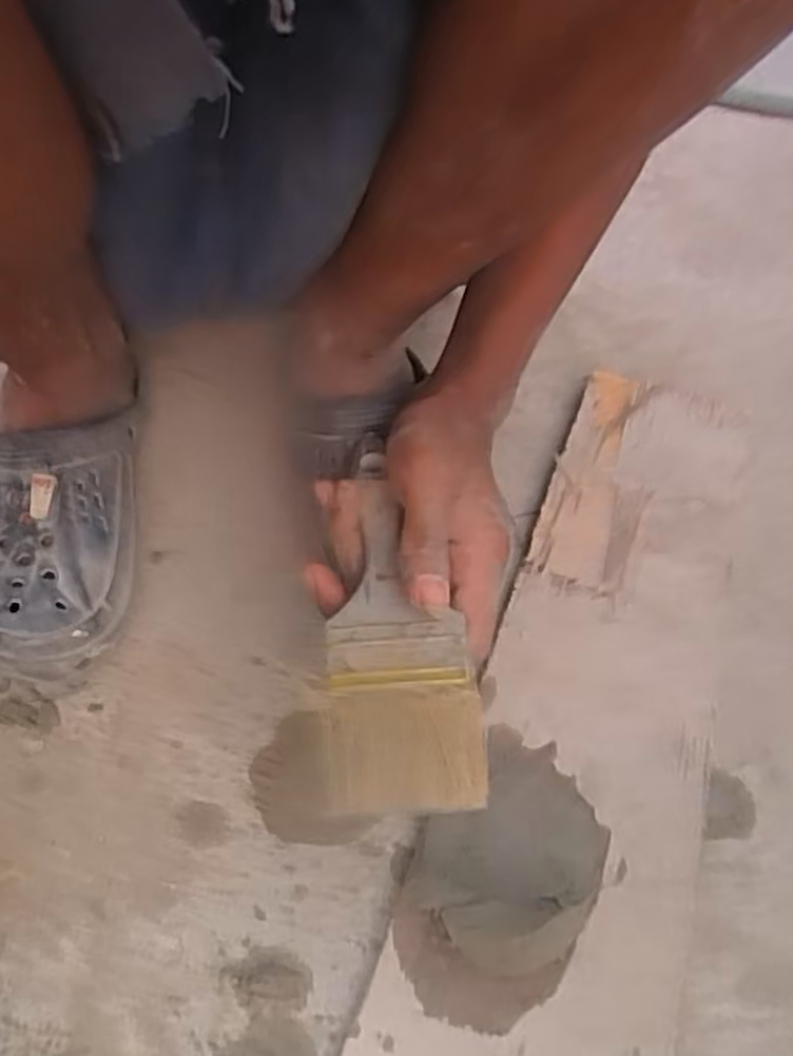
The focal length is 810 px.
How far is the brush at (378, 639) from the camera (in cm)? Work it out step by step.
Edge pixels: (380, 452), (401, 815)
Real size parallel to the image plane ≈ 15.7 cm
Size in the image = √((401 - 380)² + (815 - 452)²) = 364 px
Depth = focal length · real size / size in the image = 810 · 15.7 / 364 = 34.9 cm
